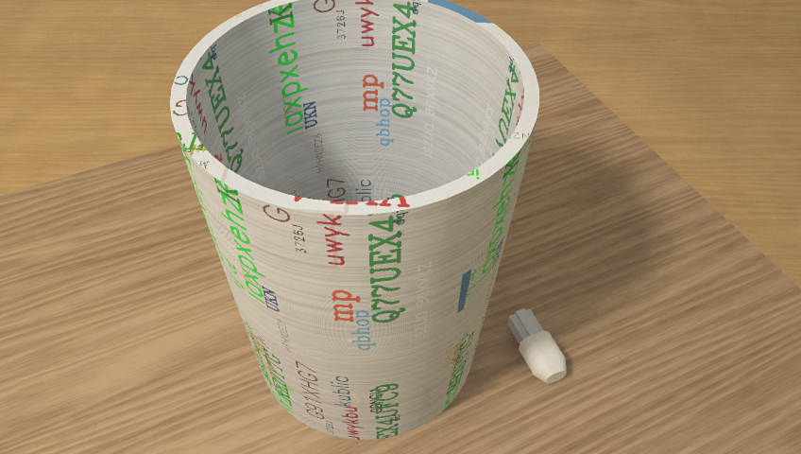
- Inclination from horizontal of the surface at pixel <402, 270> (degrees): 87 deg
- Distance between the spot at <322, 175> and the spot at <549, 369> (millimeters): 135 mm
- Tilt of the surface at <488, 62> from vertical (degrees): 2 deg
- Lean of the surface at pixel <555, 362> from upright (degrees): 69 deg
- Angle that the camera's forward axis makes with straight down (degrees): 42 deg
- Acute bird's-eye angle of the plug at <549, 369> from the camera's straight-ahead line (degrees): 23 deg
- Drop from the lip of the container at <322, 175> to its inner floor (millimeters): 147 mm
